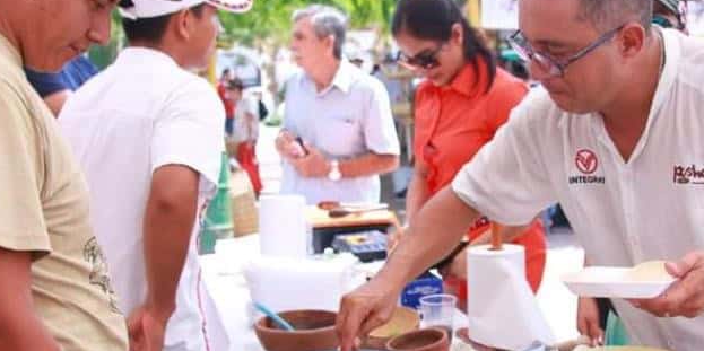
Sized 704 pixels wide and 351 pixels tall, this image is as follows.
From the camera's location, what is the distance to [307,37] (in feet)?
14.0

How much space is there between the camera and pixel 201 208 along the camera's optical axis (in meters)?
2.14

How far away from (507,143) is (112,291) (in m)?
0.79

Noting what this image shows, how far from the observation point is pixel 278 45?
33472mm

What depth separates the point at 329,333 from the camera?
2.00 m

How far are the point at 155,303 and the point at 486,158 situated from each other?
0.76 metres

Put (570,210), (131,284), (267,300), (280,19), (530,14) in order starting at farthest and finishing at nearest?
(280,19)
(267,300)
(131,284)
(570,210)
(530,14)

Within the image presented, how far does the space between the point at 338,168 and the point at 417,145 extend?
0.91 metres

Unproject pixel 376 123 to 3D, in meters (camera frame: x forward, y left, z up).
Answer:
(4.19, -0.11, 0.23)

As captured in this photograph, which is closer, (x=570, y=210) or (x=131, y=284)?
(x=570, y=210)

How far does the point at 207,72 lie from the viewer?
10129mm

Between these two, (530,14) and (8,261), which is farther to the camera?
(530,14)

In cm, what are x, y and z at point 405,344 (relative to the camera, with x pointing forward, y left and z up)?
(196, -11, -36)

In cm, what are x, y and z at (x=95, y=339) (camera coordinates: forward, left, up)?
(139, 37, -24)

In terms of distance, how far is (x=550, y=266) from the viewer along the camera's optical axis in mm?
7592

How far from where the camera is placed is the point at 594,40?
1406mm

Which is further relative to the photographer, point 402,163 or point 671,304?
point 402,163

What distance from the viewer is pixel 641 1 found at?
1.43m

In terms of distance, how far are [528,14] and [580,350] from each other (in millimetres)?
523

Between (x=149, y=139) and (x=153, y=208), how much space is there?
145 millimetres

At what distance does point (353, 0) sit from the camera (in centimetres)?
982

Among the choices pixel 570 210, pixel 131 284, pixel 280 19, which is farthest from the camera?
pixel 280 19

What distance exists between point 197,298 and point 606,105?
114cm
